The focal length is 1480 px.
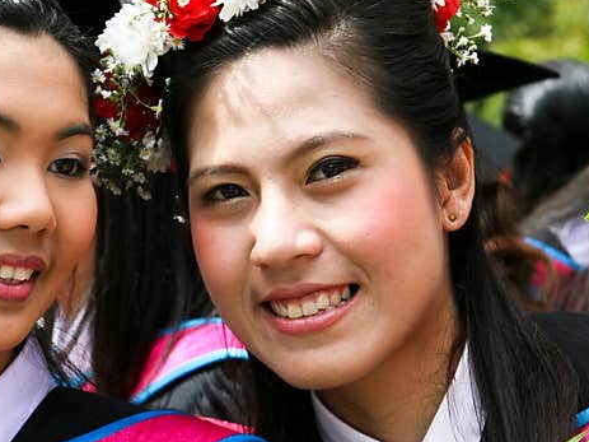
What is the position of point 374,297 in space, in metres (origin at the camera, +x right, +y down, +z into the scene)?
(0.14, 0.13, 2.53)

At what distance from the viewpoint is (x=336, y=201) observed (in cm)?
248

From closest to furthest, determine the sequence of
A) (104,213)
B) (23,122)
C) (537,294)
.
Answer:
(23,122), (104,213), (537,294)

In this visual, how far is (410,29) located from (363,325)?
55cm

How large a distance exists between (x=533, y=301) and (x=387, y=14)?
2165 millimetres

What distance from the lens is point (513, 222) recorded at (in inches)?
187

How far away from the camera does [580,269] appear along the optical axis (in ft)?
16.6

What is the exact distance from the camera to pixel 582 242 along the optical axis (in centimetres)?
525

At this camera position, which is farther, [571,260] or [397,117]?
[571,260]

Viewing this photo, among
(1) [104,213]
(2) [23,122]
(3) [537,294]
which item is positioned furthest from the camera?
(3) [537,294]

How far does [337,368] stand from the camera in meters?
2.52

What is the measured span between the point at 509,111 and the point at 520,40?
21.6ft

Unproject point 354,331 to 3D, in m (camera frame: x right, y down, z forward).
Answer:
(0.10, 0.19, 2.53)

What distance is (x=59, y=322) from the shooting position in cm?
349

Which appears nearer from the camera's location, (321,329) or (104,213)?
(321,329)

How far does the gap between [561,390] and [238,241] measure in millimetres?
633

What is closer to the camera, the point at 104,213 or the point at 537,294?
the point at 104,213

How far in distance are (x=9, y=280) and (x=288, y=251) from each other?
1.50 ft

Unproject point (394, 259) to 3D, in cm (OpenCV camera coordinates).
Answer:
(17, 6, 251)

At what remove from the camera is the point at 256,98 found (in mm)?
2504

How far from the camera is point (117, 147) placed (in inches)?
110

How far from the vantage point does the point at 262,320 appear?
2.56 metres

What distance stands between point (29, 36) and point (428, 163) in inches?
28.8
